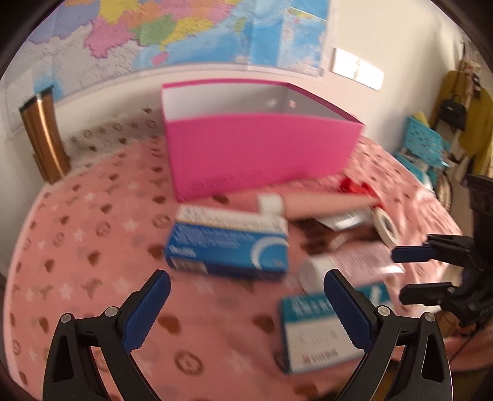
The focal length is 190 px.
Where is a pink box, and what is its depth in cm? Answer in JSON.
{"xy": [235, 134], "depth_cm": 18.1}
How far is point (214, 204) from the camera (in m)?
0.230
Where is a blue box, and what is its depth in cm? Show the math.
Pixel: (209, 240)
Opposite edges: (170, 235), (287, 250)
Size in pixels = √((287 − 170)² + (250 − 235)²) = 118 px
Physical size ≈ 10.5 cm
Depth = focal length × physical size ÷ size in pixels = 190 × 10.5 ÷ 118 = 16.9 cm
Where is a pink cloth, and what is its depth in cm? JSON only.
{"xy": [95, 233], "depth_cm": 17.5}
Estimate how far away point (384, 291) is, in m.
0.144
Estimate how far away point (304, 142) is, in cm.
22.3
